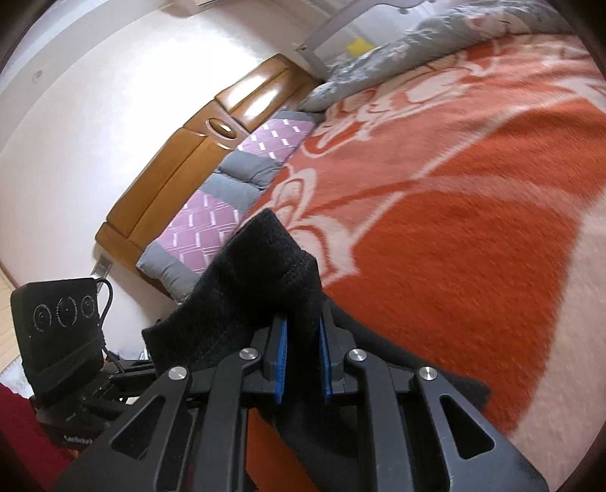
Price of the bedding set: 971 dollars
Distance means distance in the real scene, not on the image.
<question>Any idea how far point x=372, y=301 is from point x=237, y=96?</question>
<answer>Roughly 1.481 metres.</answer>
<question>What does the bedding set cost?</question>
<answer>971 dollars</answer>
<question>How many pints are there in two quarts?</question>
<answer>Four pints</answer>
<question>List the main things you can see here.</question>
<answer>Gripper, black cloth, patterned blanket, pillows, headboard, wall</answer>
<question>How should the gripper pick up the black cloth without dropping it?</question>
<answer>Pinch a thick fold, then lift slowly.</answer>
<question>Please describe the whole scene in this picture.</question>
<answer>A black gripper is at a bed, with a piece of dark fabric at its fingers. The bed has a patterned orange and beige blanket, and pillows rest near a brown padded headboard. A pale wall is behind it.</answer>
